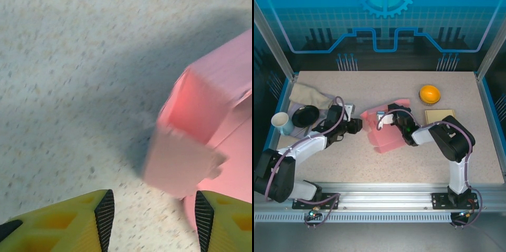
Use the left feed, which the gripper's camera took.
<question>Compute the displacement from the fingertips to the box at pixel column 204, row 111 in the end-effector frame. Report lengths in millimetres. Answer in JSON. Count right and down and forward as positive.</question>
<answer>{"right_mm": 31, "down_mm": -22, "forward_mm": 52}</answer>
